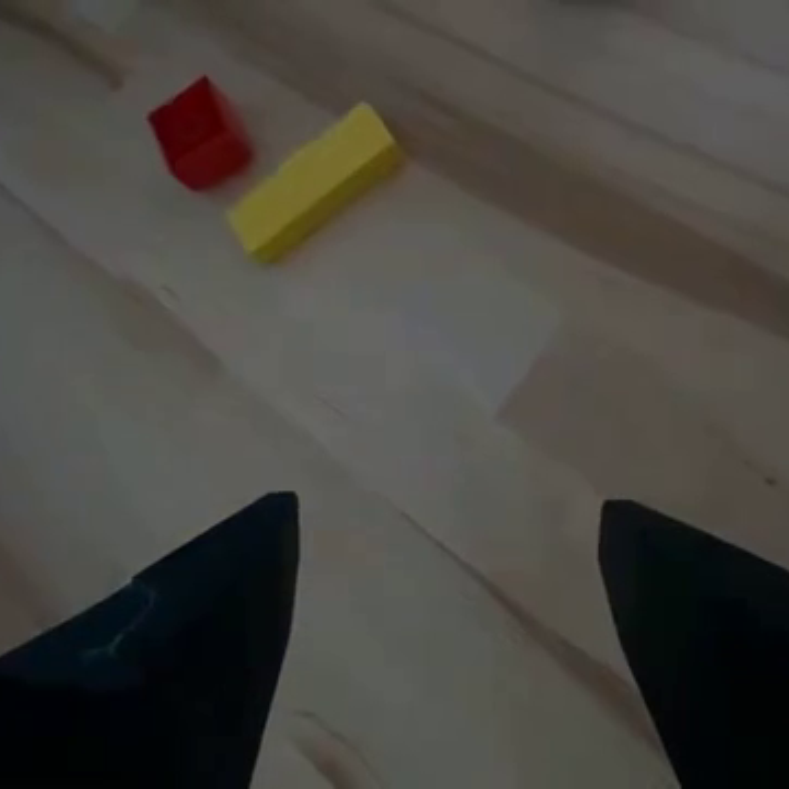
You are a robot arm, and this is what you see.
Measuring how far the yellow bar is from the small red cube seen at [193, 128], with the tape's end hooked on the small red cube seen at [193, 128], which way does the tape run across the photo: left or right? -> right
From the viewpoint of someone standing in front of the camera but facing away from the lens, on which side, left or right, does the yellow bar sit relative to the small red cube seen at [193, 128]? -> right
